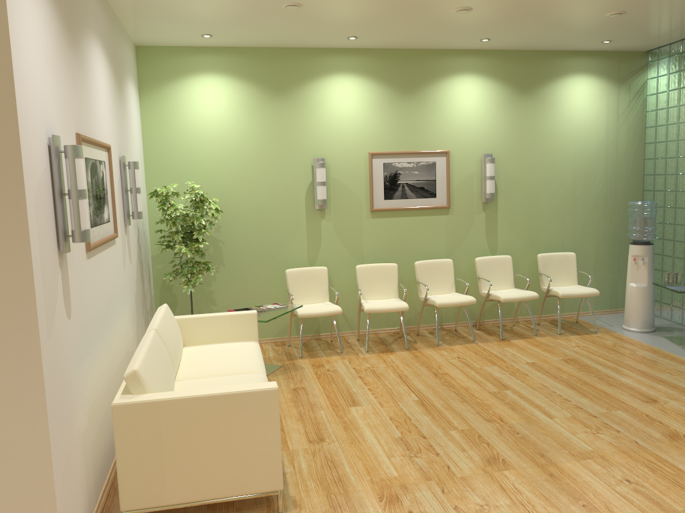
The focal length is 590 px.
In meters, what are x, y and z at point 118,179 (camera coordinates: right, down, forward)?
(-1.81, -0.62, 4.79)

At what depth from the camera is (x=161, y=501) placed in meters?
3.19

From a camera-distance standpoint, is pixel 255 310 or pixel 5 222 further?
pixel 255 310

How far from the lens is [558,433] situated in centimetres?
426

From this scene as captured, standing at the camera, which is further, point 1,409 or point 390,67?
point 390,67

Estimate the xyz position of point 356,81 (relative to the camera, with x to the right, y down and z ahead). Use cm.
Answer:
(16, -201, 680)

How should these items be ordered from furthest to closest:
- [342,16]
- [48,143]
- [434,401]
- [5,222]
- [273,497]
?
[342,16], [434,401], [273,497], [48,143], [5,222]

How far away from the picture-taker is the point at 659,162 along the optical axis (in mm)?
7375

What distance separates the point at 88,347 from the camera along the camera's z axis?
3.44 meters

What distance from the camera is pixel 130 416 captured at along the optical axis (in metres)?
3.11

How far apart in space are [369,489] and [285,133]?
4.28 m

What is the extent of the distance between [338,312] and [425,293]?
123cm

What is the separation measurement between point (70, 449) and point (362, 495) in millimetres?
1638

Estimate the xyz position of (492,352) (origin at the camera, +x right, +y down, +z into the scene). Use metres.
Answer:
(1.59, 1.02, 6.28)

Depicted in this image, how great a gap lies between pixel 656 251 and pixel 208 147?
5.66m

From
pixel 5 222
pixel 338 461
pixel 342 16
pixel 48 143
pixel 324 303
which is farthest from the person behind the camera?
pixel 324 303

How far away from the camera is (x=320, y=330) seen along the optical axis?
706 cm

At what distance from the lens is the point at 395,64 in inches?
270

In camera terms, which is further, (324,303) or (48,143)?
(324,303)

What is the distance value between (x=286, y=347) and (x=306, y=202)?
168cm

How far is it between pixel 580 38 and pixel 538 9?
1.51 meters

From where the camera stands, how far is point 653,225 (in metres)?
6.73

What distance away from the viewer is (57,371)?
9.18 feet
